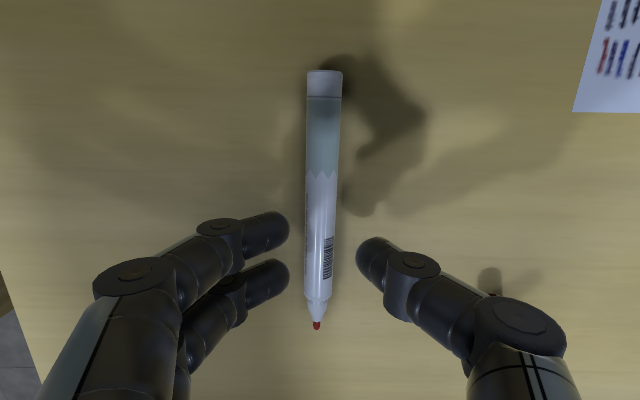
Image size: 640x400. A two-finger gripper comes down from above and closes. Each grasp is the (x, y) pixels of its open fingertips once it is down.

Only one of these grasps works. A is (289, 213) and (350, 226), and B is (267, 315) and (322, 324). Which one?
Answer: A

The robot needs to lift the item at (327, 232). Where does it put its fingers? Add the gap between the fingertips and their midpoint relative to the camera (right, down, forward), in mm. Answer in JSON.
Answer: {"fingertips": [[282, 214], [355, 216]], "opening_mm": 37, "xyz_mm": [0, 8, 145]}

